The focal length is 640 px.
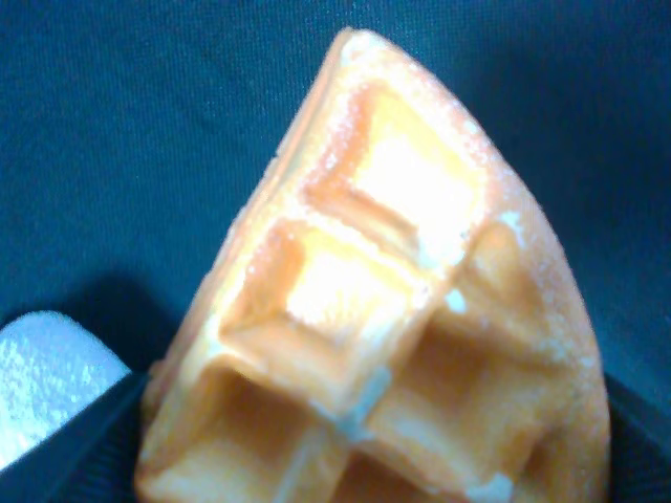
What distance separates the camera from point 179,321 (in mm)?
273

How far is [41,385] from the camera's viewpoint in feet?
0.762

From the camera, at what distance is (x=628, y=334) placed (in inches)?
10.70

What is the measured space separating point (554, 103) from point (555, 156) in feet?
0.072

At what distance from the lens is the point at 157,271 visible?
271 mm

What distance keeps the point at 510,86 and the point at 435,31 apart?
0.125 ft

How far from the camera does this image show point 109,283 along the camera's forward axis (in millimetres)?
271

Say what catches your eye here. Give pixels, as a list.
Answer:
- waffle (398,314)

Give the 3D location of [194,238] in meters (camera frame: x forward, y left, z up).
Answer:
(0.270, 0.059, 0.004)

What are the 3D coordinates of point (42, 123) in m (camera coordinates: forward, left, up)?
(0.265, 0.121, 0.052)

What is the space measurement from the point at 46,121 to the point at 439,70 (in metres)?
0.163

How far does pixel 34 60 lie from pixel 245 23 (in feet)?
0.287

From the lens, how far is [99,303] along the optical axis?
0.272m

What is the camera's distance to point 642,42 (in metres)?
0.257

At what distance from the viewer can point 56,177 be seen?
0.267 meters
